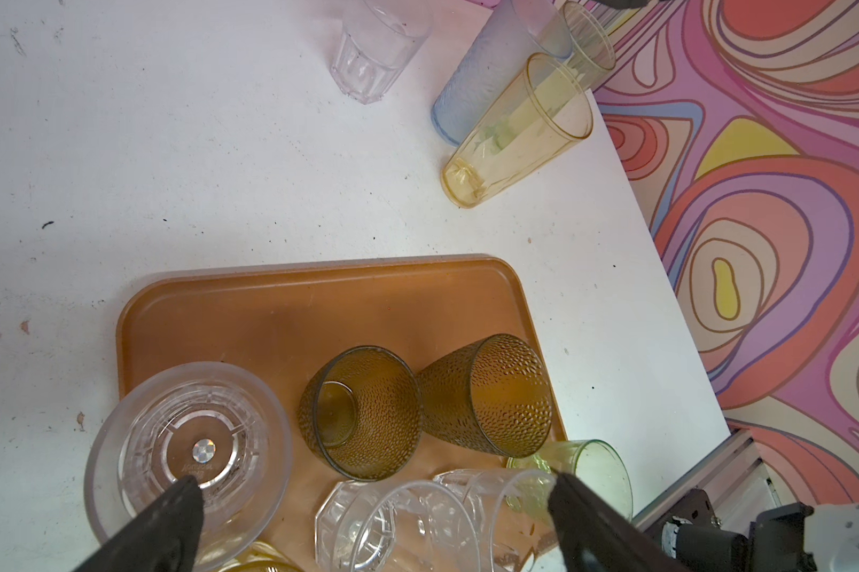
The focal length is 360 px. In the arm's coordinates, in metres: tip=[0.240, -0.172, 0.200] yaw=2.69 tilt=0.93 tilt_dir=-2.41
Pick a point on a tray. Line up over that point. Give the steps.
Tray: pixel (271, 322)
Going straight down, the gripper lands at: (279, 473)
Error right in the image ≈ 0.006 m (measured parallel to the ground, though from here the point appears left of the landing spot)
Error up in the image ≈ 0.096 m
Image right, in the arm's axes = (cos(yaw), sin(yaw)) = (cos(2.69), sin(2.69)) = (-0.900, 0.436)
Image up, in the arm's axes = (-sin(yaw), cos(yaw)) = (-0.436, -0.900)
Move = error right × image right + error up × image up = 0.006 × (-0.900, 0.436) + 0.096 × (-0.436, -0.900) = (-0.047, -0.084) m
Target = tip + move = (0.240, -0.172) + (-0.047, -0.084) = (0.193, -0.256) m
Distance to move = √((-0.047)² + (-0.084)²) = 0.096 m
Already lined up (within 0.02 m)? 0.096 ≥ 0.02, so no
